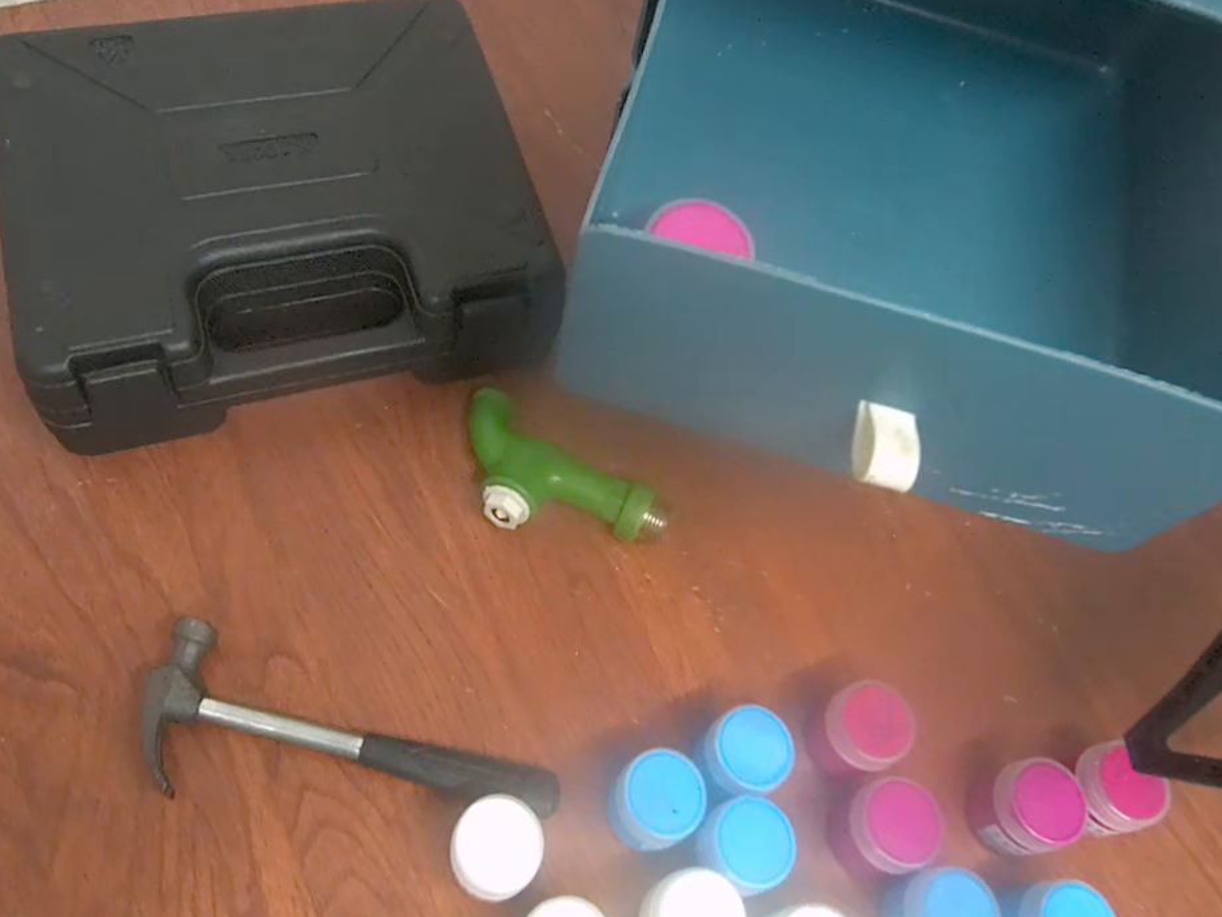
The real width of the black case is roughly 22.7 cm.
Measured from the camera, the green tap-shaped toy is 40.9 cm away.
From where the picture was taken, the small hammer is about 36.4 cm away.
